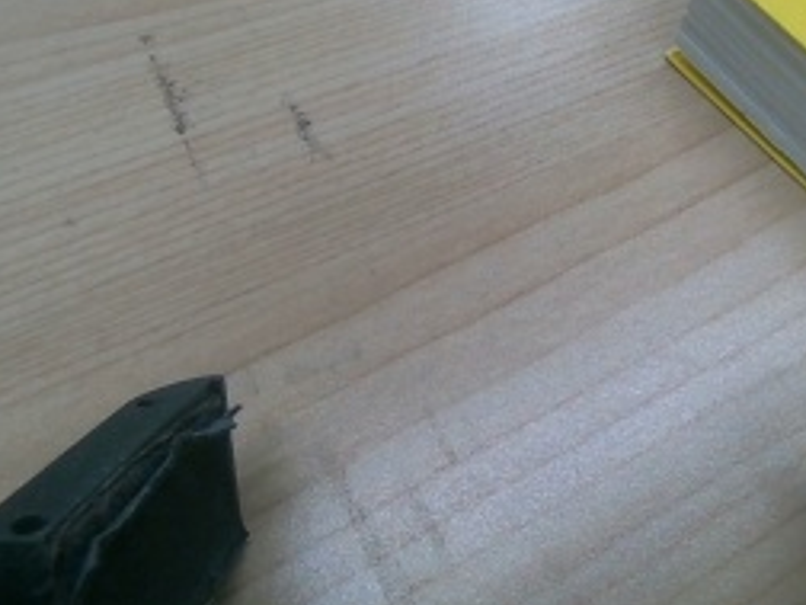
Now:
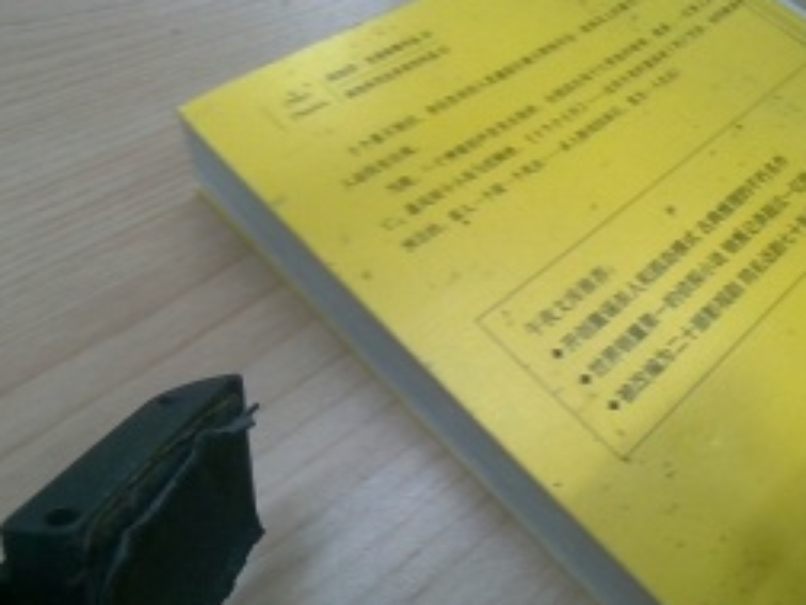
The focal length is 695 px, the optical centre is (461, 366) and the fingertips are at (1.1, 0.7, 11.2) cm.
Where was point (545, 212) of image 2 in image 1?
out of view
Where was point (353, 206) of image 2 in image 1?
out of view
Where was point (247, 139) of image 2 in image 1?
out of view
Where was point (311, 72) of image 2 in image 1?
out of view
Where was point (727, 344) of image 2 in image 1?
out of view
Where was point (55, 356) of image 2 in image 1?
[548, 208]
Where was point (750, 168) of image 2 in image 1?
out of view
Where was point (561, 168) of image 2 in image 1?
out of view
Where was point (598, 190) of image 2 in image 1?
out of view
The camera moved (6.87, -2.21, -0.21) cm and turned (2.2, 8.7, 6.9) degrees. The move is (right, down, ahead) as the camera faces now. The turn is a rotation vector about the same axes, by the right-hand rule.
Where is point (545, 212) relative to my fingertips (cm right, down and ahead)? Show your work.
Match in image 1: out of view, so can't triangulate
Estimated depth ≈ 13.1 cm
Right of the camera = (x − centre x) × depth ÷ focal length = (545 − 461) × 13.1 ÷ 695 = 1.6 cm
Down from the camera = (y − centre y) × depth ÷ focal length = (212 − 366) × 13.1 ÷ 695 = -2.9 cm
Offset = (right, down, depth) − fingertips = (1.6, -2.9, 13.1) − (1.1, 0.7, 11.2) = (0.5, -3.6, 1.9) cm
If I closed now, would that point be between the fingertips? no
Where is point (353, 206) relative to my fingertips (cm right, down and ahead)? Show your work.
Match in image 1: out of view, so can't triangulate
Estimated depth ≈ 12.4 cm
Right of the camera = (x − centre x) × depth ÷ focal length = (353 − 461) × 12.4 ÷ 695 = -1.9 cm
Down from the camera = (y − centre y) × depth ÷ focal length = (206 − 366) × 12.4 ÷ 695 = -2.9 cm
Offset = (right, down, depth) − fingertips = (-1.9, -2.9, 12.4) − (1.1, 0.7, 11.2) = (-3.0, -3.6, 1.2) cm
If I closed now, would that point be between the fingertips? no
